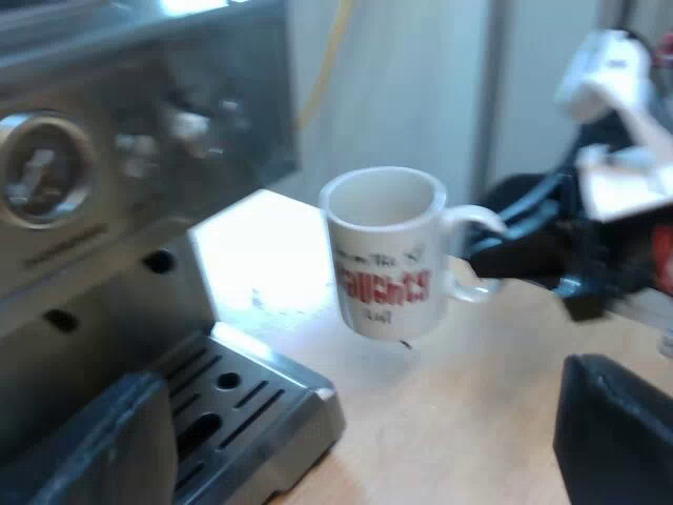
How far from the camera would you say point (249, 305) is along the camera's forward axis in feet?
2.088

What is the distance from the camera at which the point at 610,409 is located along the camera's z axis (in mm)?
99

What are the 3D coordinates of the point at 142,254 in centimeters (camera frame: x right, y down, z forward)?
(-9.3, -0.7, 29.5)

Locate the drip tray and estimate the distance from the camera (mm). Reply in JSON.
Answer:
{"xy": [247, 394], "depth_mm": 455}

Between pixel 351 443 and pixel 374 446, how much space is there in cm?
1.8

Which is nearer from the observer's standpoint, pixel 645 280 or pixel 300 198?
pixel 645 280

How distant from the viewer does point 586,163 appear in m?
0.369

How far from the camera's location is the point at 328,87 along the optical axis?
1.475m

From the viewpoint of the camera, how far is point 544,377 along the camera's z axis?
556 mm

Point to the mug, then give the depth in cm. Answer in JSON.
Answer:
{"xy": [384, 253], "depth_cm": 38.7}

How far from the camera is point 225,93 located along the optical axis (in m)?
0.306

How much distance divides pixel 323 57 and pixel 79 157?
1265 millimetres

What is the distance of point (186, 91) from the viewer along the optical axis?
0.286m

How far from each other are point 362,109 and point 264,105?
45.39 inches

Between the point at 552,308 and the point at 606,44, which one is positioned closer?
the point at 606,44

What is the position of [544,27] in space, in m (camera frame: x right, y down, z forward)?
(0.340, -0.412, 1.099)

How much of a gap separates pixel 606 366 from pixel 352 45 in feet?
4.481

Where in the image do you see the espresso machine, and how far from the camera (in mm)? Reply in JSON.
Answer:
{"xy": [94, 209], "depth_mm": 266}

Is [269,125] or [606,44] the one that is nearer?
[269,125]

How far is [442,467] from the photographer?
475mm

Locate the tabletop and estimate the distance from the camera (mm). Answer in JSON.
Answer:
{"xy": [493, 400], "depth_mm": 533}
